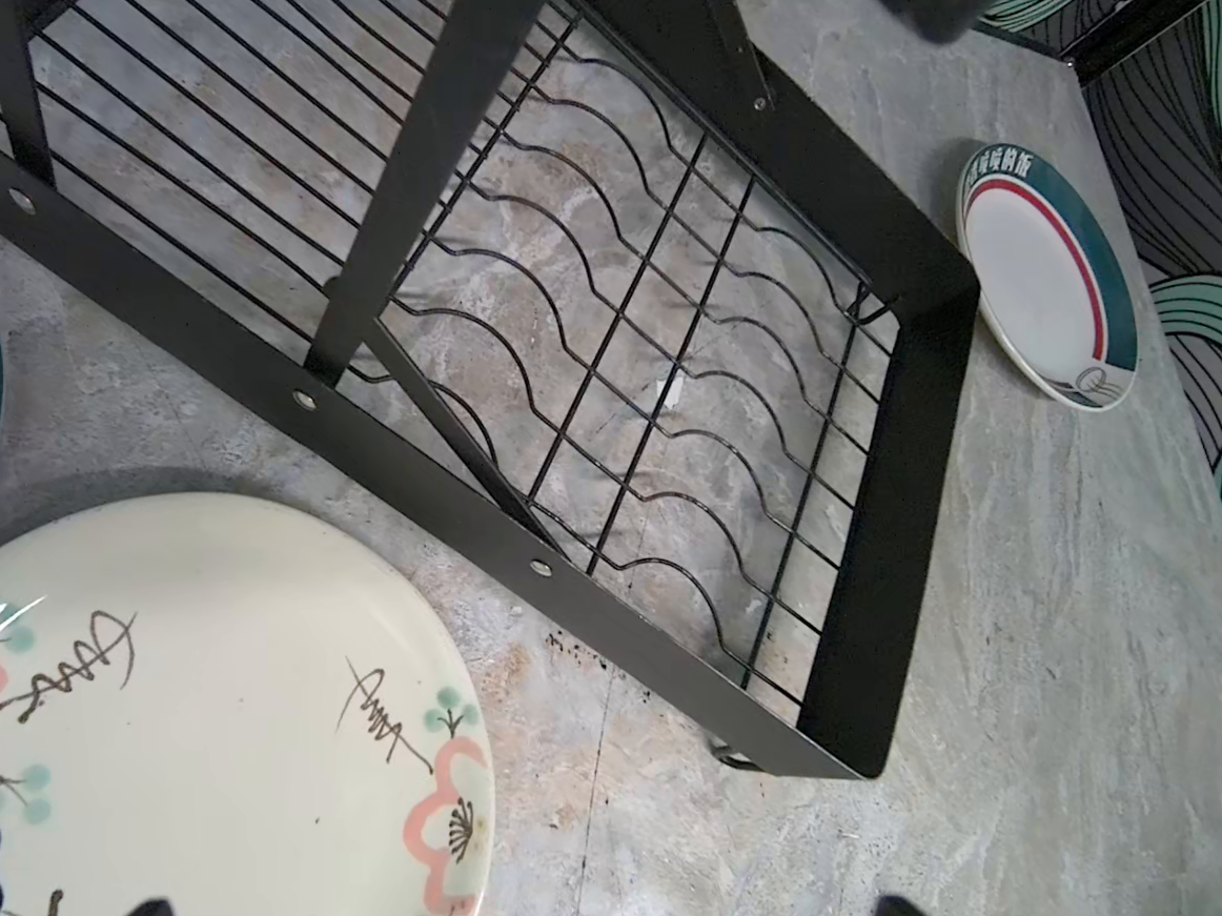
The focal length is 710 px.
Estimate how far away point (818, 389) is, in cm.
41.3
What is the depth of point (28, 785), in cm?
22.1
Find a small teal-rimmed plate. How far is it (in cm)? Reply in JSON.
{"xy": [1053, 283], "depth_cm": 54.8}
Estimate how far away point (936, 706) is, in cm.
39.8
